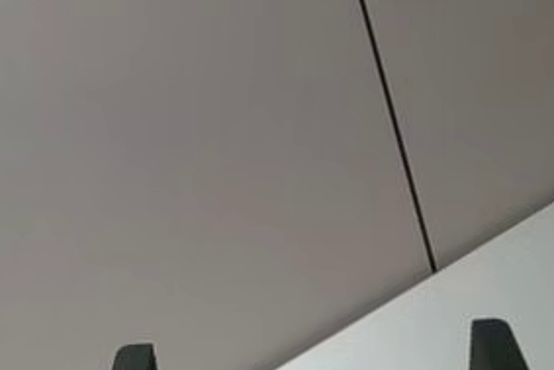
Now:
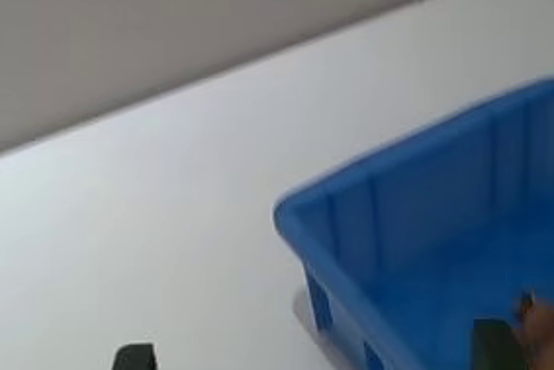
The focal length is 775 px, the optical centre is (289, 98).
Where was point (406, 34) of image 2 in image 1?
[423, 321]
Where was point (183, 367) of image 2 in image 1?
out of view
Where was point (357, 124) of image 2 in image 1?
out of view
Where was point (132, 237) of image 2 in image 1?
out of view
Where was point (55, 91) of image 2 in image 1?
out of view
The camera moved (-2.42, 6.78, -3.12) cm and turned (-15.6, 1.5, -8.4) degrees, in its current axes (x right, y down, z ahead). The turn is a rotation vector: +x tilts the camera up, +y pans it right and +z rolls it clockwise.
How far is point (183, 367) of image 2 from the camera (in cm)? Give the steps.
Match in image 1: out of view, so can't triangulate
Estimated depth ≈ 37.7 cm
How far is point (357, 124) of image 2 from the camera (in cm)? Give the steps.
Match in image 1: out of view, so can't triangulate
Estimated depth ≈ 52.1 cm
